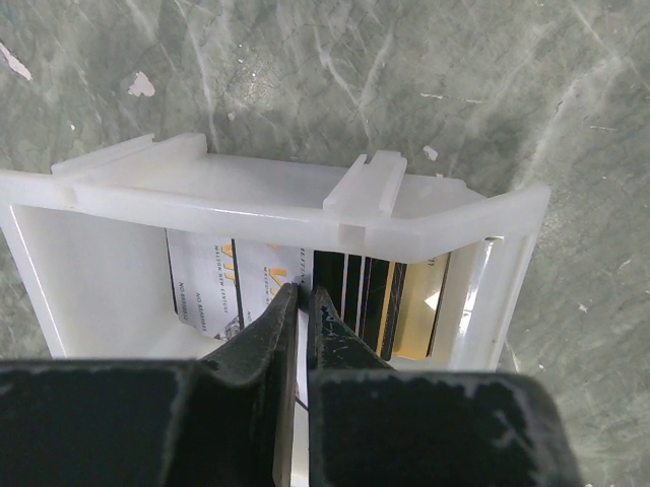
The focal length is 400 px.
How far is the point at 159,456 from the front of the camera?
0.114 feet

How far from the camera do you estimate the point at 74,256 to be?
15.4 centimetres

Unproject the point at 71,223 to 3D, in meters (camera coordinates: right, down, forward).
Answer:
(-0.095, -0.008, 0.149)

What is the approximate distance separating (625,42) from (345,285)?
0.14 m

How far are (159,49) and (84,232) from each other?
0.285 ft

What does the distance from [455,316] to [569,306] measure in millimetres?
56

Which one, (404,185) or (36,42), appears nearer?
(404,185)

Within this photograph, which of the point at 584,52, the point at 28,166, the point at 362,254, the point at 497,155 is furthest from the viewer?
the point at 28,166

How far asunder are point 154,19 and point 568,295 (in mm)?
217

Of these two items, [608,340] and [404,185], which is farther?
[608,340]

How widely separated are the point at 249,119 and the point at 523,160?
0.382ft

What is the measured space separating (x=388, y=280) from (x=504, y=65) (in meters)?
0.10

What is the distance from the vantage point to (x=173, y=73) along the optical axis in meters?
0.18

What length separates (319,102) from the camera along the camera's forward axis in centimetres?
16.7

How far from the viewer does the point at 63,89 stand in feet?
0.65

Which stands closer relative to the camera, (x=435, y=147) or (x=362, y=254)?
(x=362, y=254)

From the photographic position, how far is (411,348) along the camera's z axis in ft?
0.64

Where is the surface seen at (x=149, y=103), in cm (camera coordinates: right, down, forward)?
(-8.3, -6.8, 18.8)

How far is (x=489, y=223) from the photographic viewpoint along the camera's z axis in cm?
11.4

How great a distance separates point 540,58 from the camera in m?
0.14

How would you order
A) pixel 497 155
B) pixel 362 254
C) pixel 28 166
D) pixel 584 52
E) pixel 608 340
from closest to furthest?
pixel 362 254 → pixel 584 52 → pixel 497 155 → pixel 608 340 → pixel 28 166

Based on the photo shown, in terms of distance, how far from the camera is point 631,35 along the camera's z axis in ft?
0.43

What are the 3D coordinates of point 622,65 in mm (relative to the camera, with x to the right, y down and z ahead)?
(101, -62, 134)
